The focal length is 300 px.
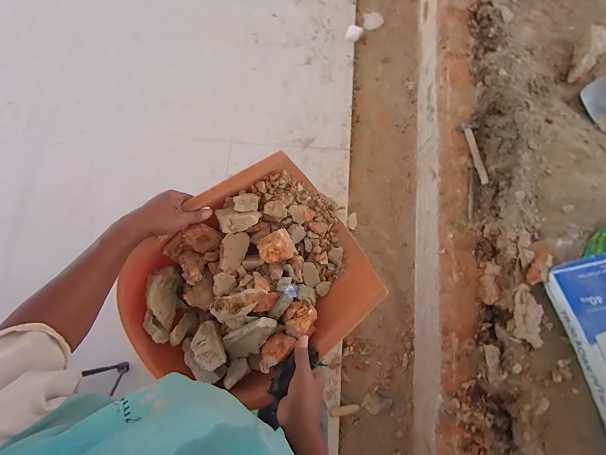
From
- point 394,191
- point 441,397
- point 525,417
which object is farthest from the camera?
point 394,191

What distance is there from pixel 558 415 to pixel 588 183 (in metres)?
0.811

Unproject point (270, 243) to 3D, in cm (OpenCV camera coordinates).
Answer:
(-5.6, 2.8, 51.8)

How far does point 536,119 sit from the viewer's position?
1.124 meters

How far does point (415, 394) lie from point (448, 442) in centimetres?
20.7

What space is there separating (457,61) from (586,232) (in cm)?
85.6

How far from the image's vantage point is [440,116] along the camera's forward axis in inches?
50.99

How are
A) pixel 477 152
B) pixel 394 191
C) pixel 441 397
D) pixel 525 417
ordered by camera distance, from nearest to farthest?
pixel 525 417 → pixel 441 397 → pixel 477 152 → pixel 394 191

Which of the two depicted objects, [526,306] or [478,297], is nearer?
[526,306]

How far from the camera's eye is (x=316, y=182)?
4.722 ft

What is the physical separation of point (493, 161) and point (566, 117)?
36.5 cm

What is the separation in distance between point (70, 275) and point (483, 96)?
4.906ft

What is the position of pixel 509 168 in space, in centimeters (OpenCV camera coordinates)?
(76.3, -21.8, 110.1)

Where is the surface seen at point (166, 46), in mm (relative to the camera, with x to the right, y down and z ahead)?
(-851, -1126, 1858)

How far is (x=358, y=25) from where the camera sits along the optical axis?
64.97 inches

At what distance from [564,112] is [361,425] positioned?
1514mm

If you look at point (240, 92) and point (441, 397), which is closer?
point (441, 397)

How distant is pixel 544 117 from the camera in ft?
3.772

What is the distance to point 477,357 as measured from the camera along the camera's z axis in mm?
1037

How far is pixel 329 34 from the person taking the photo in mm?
1629

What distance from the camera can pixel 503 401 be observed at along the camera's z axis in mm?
964

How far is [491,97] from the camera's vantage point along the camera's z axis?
4.027 feet
